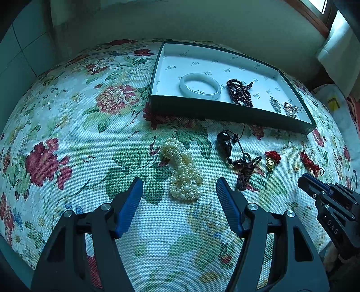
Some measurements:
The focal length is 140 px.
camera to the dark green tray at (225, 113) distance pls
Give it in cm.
Looks like 17.3 cm.
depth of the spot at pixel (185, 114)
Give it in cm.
That's 17.7 cm.
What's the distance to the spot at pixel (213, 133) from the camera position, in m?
0.176 m from the camera.
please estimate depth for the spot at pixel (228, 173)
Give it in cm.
Somewhere near 15.1 cm.
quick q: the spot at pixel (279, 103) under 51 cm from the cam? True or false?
True
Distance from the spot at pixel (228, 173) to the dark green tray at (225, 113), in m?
approx 0.078 m
